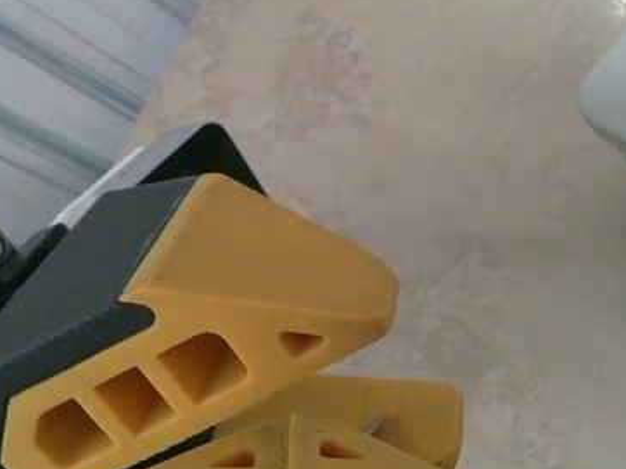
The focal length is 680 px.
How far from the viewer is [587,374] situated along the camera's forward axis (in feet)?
0.960

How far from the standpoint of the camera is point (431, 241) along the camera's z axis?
0.368 metres

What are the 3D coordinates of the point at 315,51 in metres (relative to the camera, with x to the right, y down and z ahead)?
(0.002, -0.134, 0.494)

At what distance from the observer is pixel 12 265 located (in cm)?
14.4

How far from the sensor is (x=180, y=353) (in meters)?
0.099

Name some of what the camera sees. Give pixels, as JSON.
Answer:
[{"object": "key", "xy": [374, 424]}]

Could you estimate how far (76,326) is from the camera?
9.1cm

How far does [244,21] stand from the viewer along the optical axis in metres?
0.573

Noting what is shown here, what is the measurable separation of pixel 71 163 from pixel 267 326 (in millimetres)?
633

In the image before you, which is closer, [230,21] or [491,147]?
[491,147]

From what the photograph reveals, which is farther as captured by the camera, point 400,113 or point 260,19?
point 260,19

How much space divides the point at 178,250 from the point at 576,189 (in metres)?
0.270

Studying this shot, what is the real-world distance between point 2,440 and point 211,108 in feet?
1.580

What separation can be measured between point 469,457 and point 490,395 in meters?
0.029

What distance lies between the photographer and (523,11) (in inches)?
15.06

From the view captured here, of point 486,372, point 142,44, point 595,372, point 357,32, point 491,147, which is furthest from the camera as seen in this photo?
point 142,44

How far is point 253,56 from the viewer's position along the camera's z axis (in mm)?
546

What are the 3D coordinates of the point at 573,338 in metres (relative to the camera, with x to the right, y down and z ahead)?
(0.113, 0.045, 0.302)
